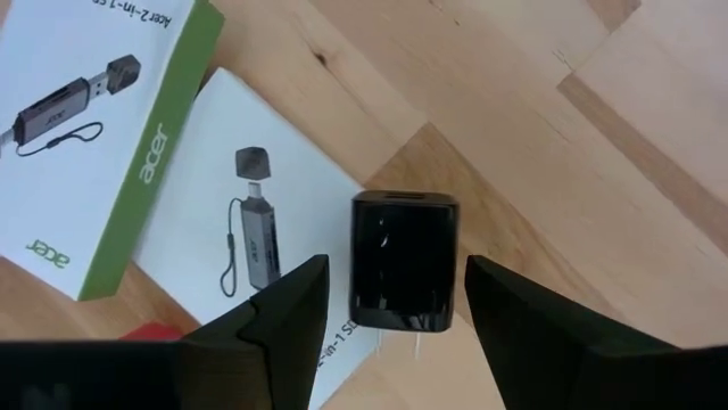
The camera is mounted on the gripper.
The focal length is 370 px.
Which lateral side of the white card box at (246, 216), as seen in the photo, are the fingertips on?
right

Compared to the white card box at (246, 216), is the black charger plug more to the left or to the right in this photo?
right

